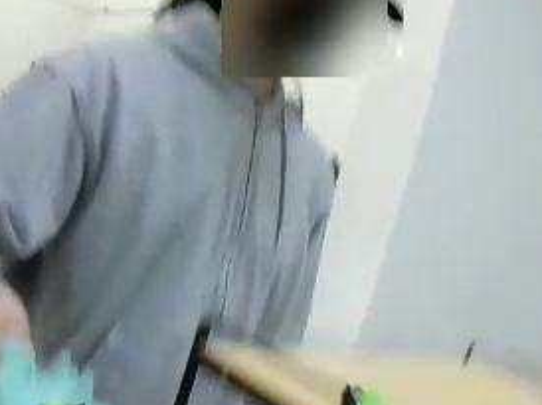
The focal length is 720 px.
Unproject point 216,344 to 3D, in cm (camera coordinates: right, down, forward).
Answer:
(-3.6, 9.9, 49.0)

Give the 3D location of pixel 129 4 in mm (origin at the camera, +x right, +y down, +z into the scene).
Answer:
(-1328, -1920, 6669)

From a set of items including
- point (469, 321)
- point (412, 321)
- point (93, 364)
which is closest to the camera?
point (93, 364)

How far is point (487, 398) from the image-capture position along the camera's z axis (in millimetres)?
580

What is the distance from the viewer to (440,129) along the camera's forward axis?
2181 millimetres

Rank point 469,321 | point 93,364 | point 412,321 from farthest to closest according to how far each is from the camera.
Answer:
point 469,321 → point 412,321 → point 93,364

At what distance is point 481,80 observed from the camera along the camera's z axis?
7.506 feet

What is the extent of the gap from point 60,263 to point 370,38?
401 millimetres

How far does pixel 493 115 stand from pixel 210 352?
2.094 m

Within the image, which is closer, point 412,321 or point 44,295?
point 44,295

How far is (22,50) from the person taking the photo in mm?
6776

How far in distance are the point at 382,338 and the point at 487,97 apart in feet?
2.836

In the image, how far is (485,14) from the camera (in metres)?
2.233

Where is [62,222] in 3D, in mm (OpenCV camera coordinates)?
(-212, 20, 710)

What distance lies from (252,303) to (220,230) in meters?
0.103

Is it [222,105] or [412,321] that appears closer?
[222,105]

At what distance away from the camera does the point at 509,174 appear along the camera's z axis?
251.1 cm

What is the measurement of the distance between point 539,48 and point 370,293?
113.4cm

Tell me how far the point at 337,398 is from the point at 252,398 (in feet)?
0.180

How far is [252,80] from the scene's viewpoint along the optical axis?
81.9cm

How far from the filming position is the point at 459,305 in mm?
2457

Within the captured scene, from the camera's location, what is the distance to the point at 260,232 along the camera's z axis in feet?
2.717

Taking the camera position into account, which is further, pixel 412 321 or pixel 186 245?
pixel 412 321
